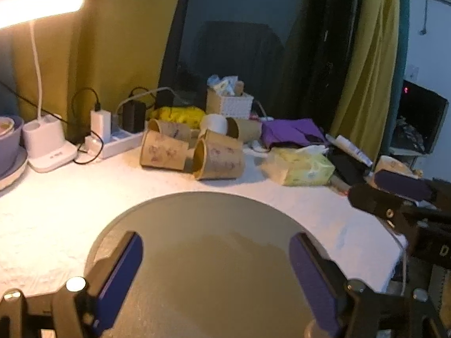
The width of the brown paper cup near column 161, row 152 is 8 cm.
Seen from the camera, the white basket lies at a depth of 58 cm.
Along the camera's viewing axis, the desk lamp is 40 cm out.
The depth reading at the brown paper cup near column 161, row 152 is 42 cm.
